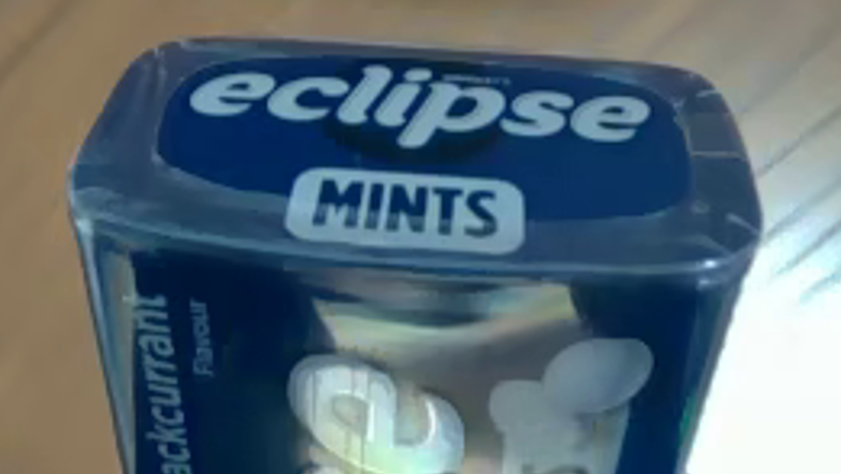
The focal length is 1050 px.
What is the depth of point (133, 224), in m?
0.063
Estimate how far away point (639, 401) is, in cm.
6.3
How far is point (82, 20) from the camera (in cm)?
18.0
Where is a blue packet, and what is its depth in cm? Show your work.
Location: (420, 240)
Edge pixels: (112, 394), (698, 407)
Apparent size = √((698 − 112)² + (407 − 394)²) = 586 px
Real size ≈ 3.7 cm
Depth = focal length × real size / apparent size = 1050 × 3.7 / 586 = 6.6 cm
